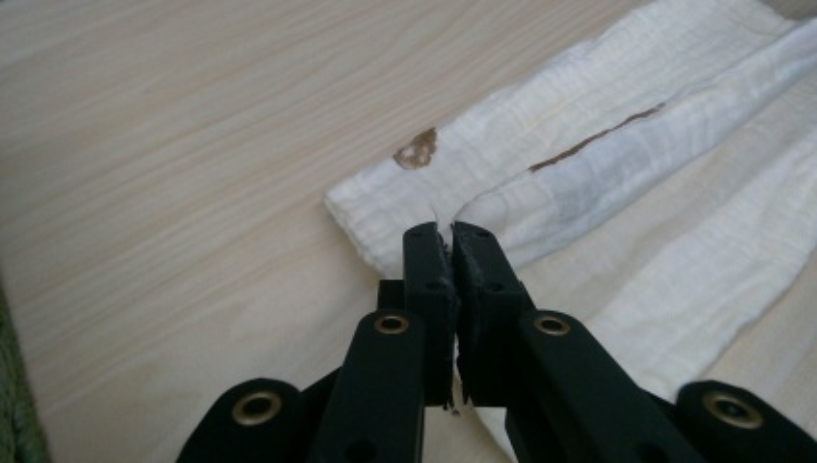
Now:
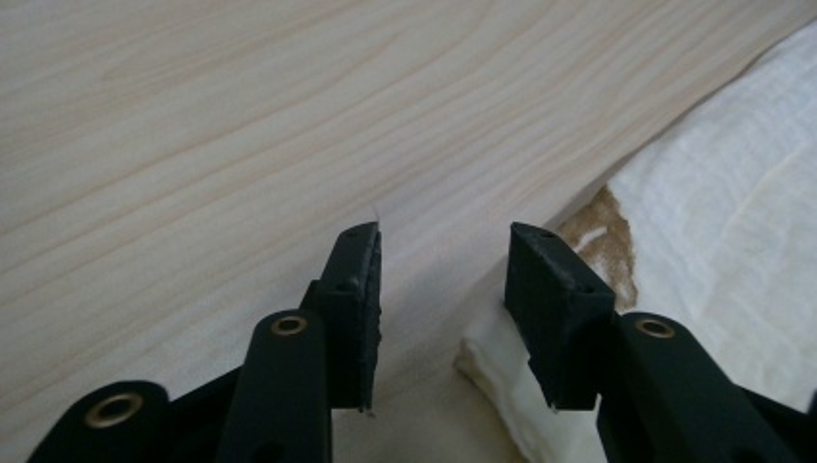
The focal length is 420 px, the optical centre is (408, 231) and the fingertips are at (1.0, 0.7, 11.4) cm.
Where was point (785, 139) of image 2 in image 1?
[566, 87]
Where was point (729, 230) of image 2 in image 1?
[515, 139]
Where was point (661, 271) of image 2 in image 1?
[456, 153]
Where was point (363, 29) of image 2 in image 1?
[314, 52]
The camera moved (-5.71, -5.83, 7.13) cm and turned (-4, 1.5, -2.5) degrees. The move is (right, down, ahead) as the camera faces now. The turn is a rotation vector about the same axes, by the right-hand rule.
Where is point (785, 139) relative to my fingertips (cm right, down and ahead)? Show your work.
In image 1: (566, 87)
Lens distortion: small
Without the rotation = (566, 87) rotated by (4, -1.5, 2.5) degrees = (564, 62)
Disparity in x = 564 - 785 = -221 px
Pixels from centre = 564 - 408 = 156 px
Depth = (focal length * move right - pixels from centre * move ahead) / disparity = (420 * (-5.71) - 156 * 7.13) / (-221) = (-2398.2 - 1112.28) / (-221) = -3510.48 / (-221) = 15.9 cm
Right of the camera = (x - centre x) * depth / focal length = (785 - 408) * 15.9 / 420 = 14.3 cm
Down from the camera = (y - centre y) * depth / focal length = (139 - 231) * 15.9 / 420 = -3.5 cm
Offset = (right, down, depth) - fingertips = (14.3, -3.5, 15.9) - (1.0, 0.7, 11.4) = (13.3, -4.2, 4.5) cm
Between the fingers? no
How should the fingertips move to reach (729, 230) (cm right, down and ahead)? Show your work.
In image 1: (515, 139)
Lens distortion: small
Without the rotation = (515, 139) rotated by (4, -1.5, 2.5) degrees = (510, 113)
Disparity in x = 510 - 729 = -219 px
Pixels from centre = 510 - 408 = 102 px
Depth = (focal length * move right - pixels from centre * move ahead) / disparity = (420 * (-5.71) - 102 * 7.13) / (-219) = (-2398.2 - 727.26) / (-219) = -3125.46 / (-219) = 14.3 cm
Right of the camera: about 11.1 cm
Down from the camera: about -0.1 cm
Offset = (right, down, depth) - fingertips = (11.1, -0.1, 14.3) - (1.0, 0.7, 11.4) = (10.1, -0.8, 2.9) cm
Between the fingers? no
